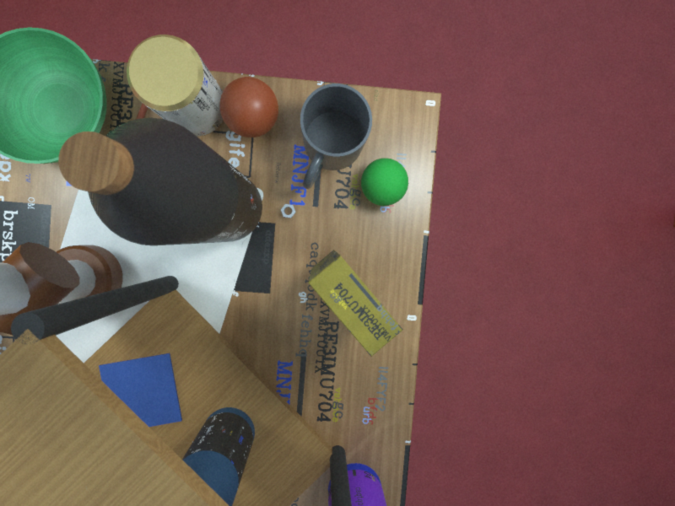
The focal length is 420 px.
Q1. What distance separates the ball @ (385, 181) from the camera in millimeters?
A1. 470 mm

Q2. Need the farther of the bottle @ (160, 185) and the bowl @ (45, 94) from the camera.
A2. The bowl

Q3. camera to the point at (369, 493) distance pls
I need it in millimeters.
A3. 478 mm

